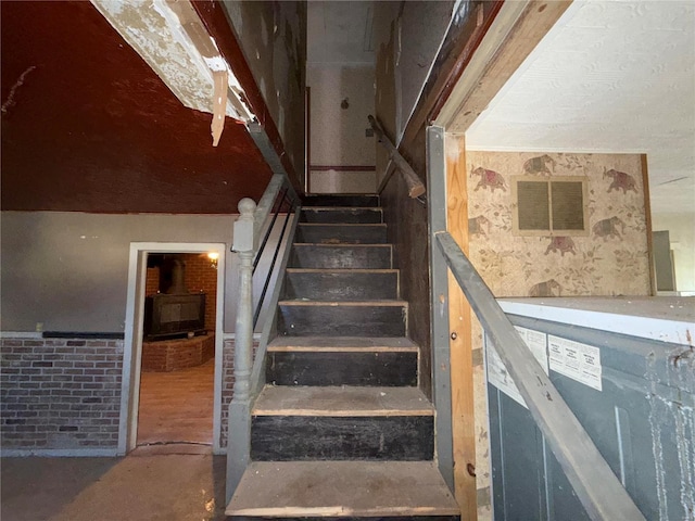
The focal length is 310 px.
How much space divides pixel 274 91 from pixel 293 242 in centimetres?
109

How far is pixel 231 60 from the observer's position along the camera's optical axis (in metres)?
1.12

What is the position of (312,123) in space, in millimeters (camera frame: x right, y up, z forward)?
(-529, 2060, 4637)

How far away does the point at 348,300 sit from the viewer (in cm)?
213

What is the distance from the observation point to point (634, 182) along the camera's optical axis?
1.67m

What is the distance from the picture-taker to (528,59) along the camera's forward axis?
995 millimetres

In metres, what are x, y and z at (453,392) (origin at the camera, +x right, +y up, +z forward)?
(0.45, -0.56, 1.31)

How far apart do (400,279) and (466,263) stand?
104 centimetres

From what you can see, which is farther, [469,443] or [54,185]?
[54,185]

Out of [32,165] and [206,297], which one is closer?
[32,165]

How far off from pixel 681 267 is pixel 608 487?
2793 millimetres

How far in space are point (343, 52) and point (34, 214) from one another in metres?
4.24

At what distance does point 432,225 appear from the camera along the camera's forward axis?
136 centimetres

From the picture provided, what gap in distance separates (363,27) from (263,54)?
3.14 metres

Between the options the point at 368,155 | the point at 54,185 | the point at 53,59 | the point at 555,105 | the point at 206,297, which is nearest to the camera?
the point at 53,59

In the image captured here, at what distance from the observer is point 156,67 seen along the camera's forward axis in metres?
1.02

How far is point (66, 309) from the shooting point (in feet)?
10.3

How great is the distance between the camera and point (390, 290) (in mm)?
2180

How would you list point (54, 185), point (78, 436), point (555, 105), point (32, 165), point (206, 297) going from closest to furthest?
point (555, 105) < point (32, 165) < point (54, 185) < point (78, 436) < point (206, 297)

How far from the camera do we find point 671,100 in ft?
4.02

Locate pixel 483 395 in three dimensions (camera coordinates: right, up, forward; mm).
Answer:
(642, -637, 1456)

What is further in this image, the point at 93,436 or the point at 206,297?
the point at 206,297

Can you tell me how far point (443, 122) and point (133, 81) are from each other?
47.7 inches
